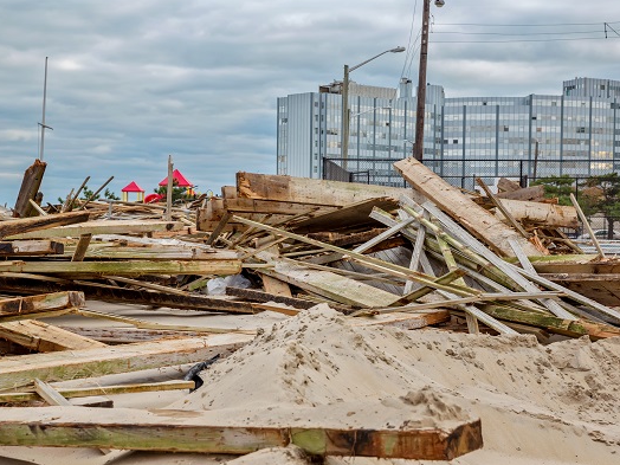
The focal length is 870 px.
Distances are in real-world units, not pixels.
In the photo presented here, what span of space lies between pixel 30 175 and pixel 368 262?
605cm

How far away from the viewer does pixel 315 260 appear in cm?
952

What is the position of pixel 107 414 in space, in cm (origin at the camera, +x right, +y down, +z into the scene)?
(-78, 70, 333)

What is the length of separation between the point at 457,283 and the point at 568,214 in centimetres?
496

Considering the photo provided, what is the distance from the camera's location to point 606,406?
551cm

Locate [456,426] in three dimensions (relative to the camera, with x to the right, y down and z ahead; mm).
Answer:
(450, 597, 2679)

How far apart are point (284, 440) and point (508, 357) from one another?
3.33 meters

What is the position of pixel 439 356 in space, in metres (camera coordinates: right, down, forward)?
(0.83, 0.79, 5.56)

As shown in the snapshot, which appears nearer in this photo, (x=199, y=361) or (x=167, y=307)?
(x=199, y=361)

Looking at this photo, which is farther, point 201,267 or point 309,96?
point 309,96

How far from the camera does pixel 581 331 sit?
6942 mm

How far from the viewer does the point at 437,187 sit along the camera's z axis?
1035 centimetres

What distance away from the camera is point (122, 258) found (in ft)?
25.3

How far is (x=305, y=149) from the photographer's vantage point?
76182mm

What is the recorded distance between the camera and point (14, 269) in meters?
7.16

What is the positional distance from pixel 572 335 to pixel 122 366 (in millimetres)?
3832

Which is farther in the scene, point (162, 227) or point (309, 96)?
point (309, 96)

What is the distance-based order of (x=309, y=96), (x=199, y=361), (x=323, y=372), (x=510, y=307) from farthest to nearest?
(x=309, y=96) > (x=510, y=307) > (x=199, y=361) > (x=323, y=372)

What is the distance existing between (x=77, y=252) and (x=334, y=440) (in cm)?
499

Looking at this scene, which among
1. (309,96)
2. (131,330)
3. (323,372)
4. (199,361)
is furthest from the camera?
(309,96)

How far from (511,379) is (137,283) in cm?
348

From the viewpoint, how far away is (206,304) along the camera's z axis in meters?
7.56

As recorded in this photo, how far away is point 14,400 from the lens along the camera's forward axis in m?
4.09
